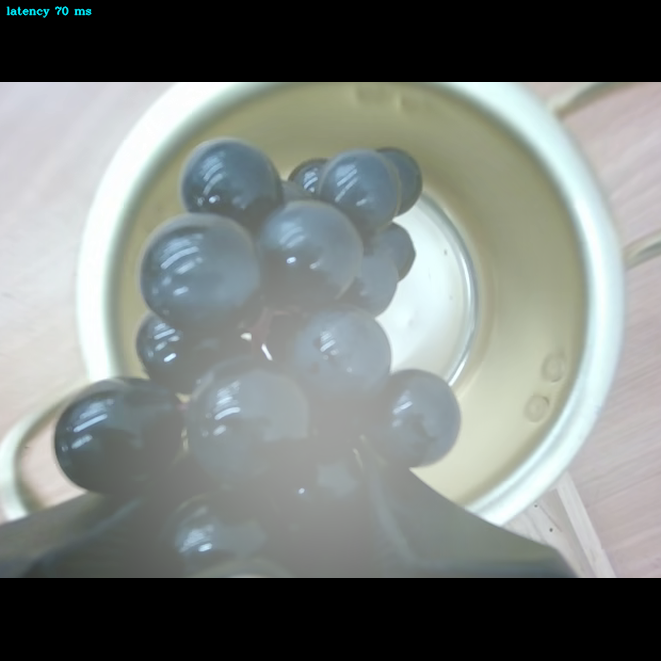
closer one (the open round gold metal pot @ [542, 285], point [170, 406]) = point [170, 406]
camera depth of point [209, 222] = 7.7 cm
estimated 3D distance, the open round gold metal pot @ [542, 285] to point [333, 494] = 10.5 cm
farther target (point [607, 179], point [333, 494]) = point [607, 179]
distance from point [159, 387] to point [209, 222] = 3.6 cm
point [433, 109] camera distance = 12.4 cm
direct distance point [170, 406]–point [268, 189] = 5.1 cm
